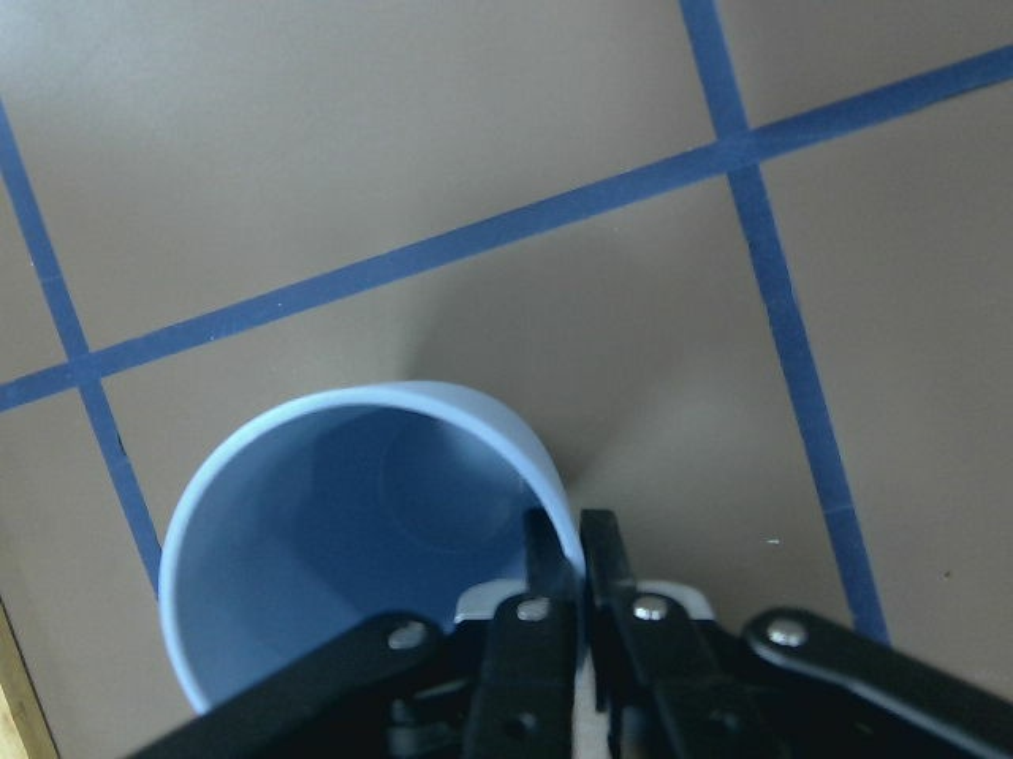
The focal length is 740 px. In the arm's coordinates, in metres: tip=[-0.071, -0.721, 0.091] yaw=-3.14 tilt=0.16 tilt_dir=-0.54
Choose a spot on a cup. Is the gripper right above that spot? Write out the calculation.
Cup: pixel (353, 505)
Spot straight below the gripper: (572, 556)
Gap right in the image ≈ -0.069 m
Gap up in the image ≈ -0.005 m (measured parallel to the ground, though from here the point appears above the landing spot)
Image right, in the arm's axes = (cos(yaw), sin(yaw)) = (cos(-3.14), sin(-3.14)) = (-1.000, -0.002)
Image up, in the arm's axes = (-sin(yaw), cos(yaw)) = (0.002, -1.000)
Move = gap right · image right + gap up · image up = -0.069 · (-1.000, -0.002) + (-0.005) · (0.002, -1.000) = (0.069, 0.005) m
New position = tip + move = (-0.071, -0.721) + (0.069, 0.005) = (-0.002, -0.716) m
Length of the move = √(0.069² + 0.005²) = 0.069 m
Lined up (within 0.02 m)? 0.069 ≥ 0.02, so no
